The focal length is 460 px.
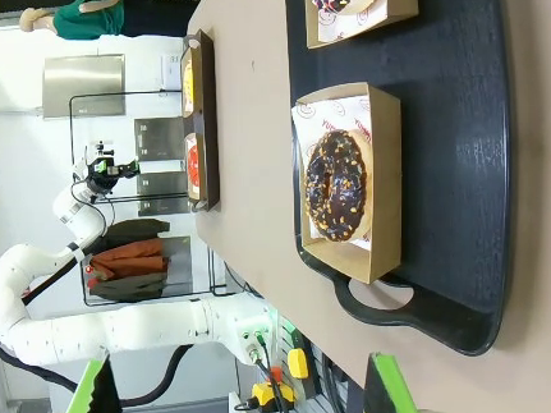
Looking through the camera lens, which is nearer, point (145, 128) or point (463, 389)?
point (463, 389)

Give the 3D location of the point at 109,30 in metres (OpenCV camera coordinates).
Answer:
(-1.098, -1.216, 2.853)

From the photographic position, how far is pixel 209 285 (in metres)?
4.479

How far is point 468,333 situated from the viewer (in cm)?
25.5

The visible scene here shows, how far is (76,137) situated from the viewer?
165.50 inches

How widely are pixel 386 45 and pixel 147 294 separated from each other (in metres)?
4.250

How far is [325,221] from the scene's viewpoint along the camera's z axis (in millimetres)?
400

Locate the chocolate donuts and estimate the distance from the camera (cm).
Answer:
(334,186), 38.2 cm

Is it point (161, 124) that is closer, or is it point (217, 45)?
point (217, 45)

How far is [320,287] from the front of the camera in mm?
515

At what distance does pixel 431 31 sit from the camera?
29.2cm

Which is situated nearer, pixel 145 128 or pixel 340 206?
pixel 340 206

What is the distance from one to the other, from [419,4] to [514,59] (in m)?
0.094

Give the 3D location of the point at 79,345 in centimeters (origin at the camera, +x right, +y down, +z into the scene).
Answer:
(-45.7, 32.6, 98.6)

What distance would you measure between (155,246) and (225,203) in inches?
140.85

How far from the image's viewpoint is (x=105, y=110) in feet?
14.023

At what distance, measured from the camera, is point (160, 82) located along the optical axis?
440.9cm

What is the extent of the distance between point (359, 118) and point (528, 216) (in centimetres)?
14.8
